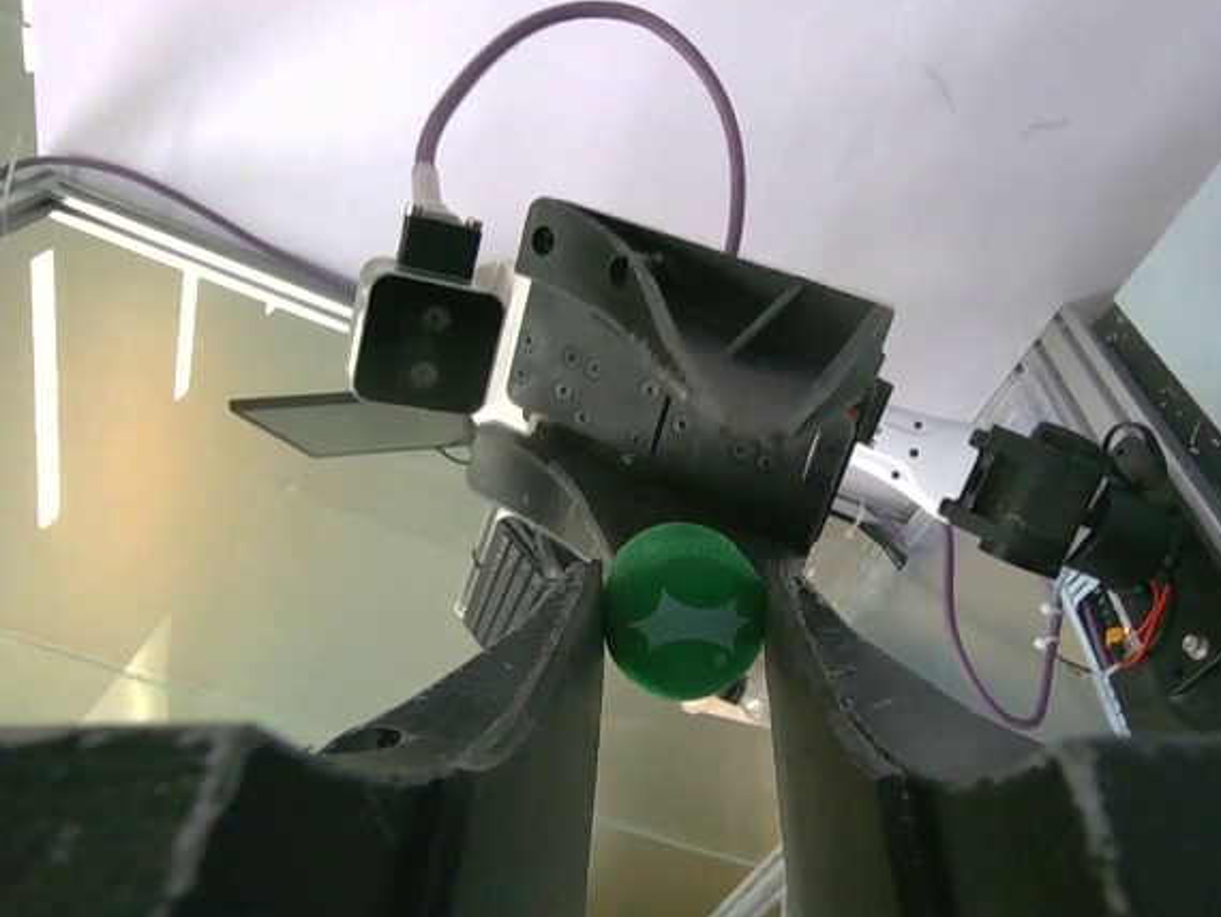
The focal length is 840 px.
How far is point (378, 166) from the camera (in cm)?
74.5
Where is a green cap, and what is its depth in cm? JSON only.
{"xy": [682, 592], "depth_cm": 13.3}
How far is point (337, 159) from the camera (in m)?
0.74
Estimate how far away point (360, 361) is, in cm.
25.3
